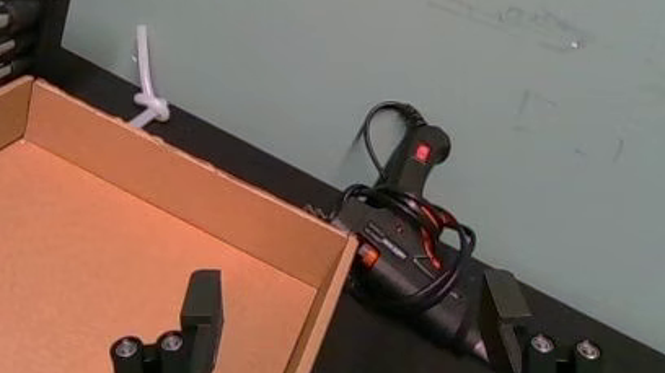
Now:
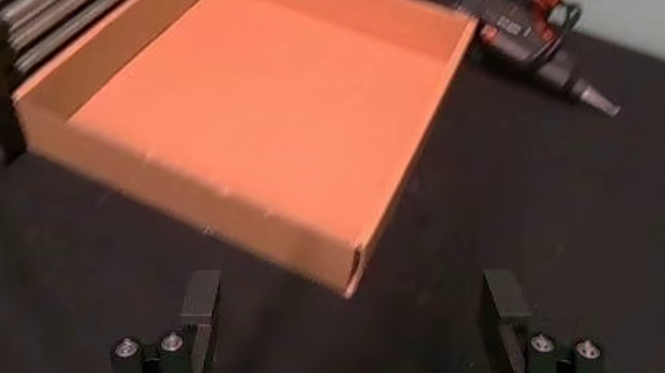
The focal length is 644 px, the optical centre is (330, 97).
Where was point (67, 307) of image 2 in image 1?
out of view
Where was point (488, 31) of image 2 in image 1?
[368, 252]
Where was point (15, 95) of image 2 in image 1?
out of view
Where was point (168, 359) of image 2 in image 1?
on the gripper
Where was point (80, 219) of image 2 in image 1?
out of view
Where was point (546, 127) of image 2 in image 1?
out of view
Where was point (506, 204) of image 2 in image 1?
out of view
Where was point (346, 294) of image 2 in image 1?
out of view
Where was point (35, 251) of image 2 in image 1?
out of view
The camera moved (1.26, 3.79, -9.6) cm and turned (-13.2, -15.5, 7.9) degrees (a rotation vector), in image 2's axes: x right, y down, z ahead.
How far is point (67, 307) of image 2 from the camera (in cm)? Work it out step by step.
Same point in image 1: out of view, so can't triangulate
Depth: about 28.9 cm
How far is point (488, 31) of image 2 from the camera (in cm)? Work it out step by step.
Same point in image 1: (368, 252)
Lens distortion: small
Without the rotation = (368, 252) rotated by (13.2, 15.5, -7.9) degrees = (558, 86)
Parallax in x = 558 - 488 = 70 px
Pixels from centre = 558 - 330 = 228 px
Depth = (focal length * move right - pixels from centre * move ahead) / parallax = (644 * 1.26 - 228 * (-9.6)) / 70 = (811.44 - (-2188.8)) / 70 = 3000.24 / 70 = 42.9 cm
